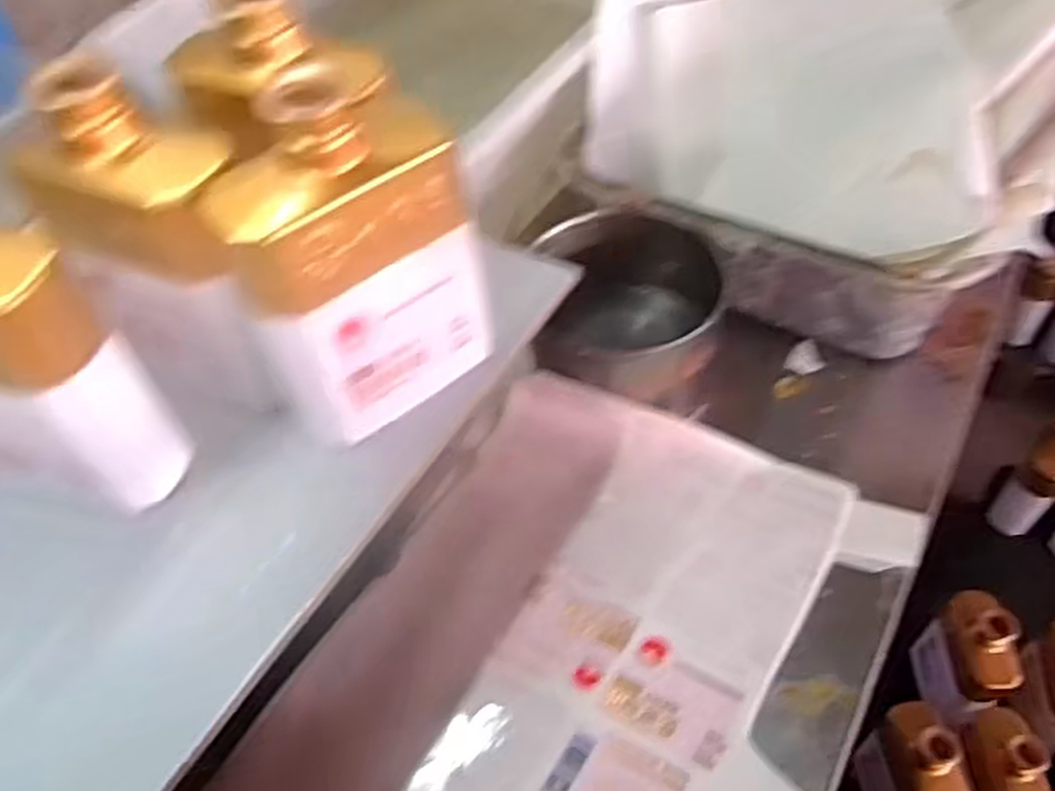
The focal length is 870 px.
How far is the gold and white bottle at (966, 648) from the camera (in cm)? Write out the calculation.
Edge pixels: (964, 591), (964, 720)
True size ≈ 13.9 cm
Size in the image = 720 - 591 = 129 px
Depth = focal length × true size / size in the image = 870 × 13.9 / 129 = 93.7 cm
